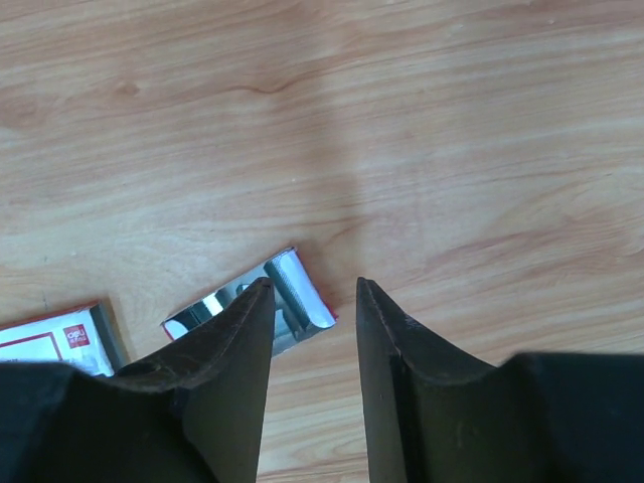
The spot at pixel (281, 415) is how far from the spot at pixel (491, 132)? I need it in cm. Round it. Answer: Roughly 16 centimetres
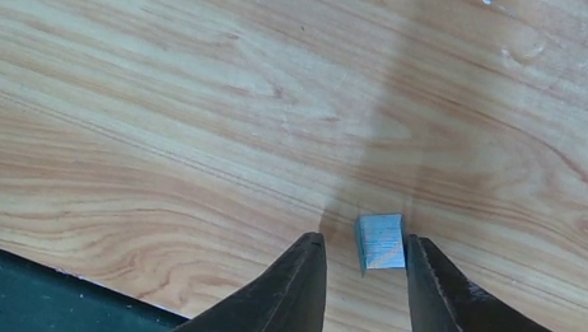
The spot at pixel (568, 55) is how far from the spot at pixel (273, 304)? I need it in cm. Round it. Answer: Roughly 9 centimetres
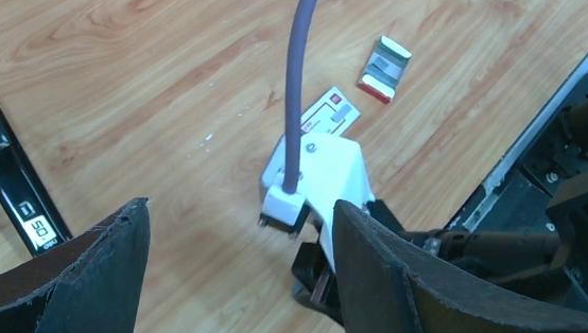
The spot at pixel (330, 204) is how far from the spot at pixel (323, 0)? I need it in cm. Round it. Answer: Roughly 34 centimetres
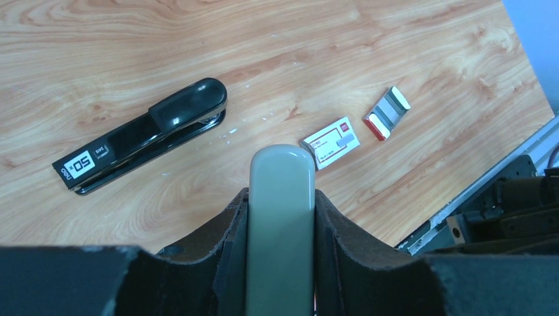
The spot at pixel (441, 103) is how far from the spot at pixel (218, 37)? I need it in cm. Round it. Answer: Roughly 33 centimetres
